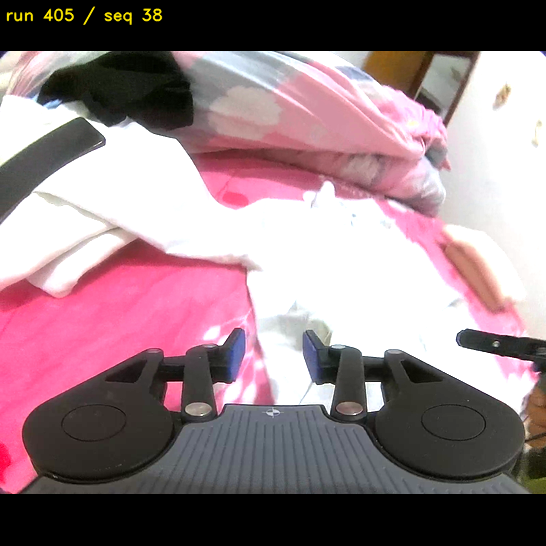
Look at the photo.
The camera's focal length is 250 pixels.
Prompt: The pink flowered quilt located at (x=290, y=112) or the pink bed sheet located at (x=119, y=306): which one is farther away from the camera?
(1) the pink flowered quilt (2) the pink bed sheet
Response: 1

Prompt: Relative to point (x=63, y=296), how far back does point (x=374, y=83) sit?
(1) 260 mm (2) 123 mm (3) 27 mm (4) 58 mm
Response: 1

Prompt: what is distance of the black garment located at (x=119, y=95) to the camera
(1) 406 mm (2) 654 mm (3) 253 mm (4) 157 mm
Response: 3

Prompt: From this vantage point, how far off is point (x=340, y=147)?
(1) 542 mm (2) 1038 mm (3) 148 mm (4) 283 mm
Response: 1

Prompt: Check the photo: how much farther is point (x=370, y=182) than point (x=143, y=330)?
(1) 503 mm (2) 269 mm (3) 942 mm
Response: 1

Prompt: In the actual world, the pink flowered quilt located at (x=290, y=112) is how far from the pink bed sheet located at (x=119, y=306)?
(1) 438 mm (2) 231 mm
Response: 1

